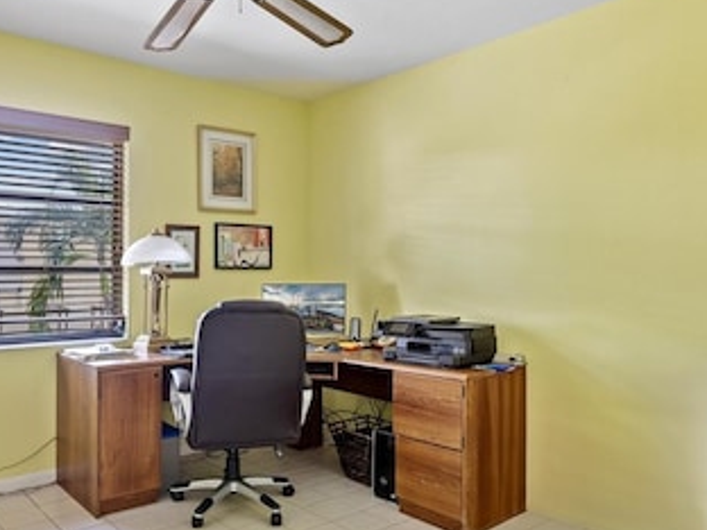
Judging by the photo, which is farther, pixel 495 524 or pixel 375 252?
pixel 375 252

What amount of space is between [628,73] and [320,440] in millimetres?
2878

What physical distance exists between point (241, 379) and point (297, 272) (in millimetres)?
1823

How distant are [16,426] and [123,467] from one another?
721 mm

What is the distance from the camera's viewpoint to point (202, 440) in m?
2.71

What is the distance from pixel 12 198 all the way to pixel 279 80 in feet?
6.15

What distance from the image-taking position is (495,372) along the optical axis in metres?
2.95

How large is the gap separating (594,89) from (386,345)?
1.68m

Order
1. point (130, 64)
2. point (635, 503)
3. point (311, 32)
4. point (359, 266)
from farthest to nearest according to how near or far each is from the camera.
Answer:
1. point (359, 266)
2. point (130, 64)
3. point (635, 503)
4. point (311, 32)

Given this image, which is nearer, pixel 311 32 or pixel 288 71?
pixel 311 32

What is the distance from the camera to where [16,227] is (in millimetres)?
3057

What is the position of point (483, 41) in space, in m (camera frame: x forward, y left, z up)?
(3.37, -0.69, 1.23)

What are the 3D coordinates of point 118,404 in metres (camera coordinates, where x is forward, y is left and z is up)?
(2.80, 1.18, -0.69)

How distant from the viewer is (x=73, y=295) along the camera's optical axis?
329cm

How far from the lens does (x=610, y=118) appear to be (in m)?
2.93

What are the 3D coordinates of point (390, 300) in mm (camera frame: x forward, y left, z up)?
(3928, -214, -231)

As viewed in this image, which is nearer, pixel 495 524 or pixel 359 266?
pixel 495 524

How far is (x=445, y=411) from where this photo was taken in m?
2.84

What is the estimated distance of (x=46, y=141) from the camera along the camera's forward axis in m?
3.16

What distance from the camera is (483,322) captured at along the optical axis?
3415 mm

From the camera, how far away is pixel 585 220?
3015mm

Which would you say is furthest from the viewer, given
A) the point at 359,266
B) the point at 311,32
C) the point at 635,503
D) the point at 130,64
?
the point at 359,266

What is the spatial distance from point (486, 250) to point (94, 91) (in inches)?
96.1
